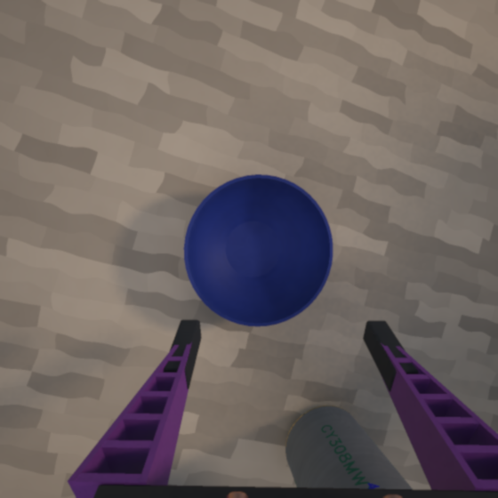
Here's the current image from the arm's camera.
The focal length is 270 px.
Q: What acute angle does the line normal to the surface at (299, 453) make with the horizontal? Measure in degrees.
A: roughly 0 degrees
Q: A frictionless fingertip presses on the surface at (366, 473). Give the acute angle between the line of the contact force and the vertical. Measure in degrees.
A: roughly 90 degrees
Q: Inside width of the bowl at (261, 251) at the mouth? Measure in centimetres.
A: roughly 9.6 centimeters
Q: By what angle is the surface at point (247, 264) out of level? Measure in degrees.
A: roughly 0 degrees
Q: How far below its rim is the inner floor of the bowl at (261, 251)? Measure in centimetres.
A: roughly 3.1 centimeters
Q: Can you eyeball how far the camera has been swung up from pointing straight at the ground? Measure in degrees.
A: roughly 10 degrees
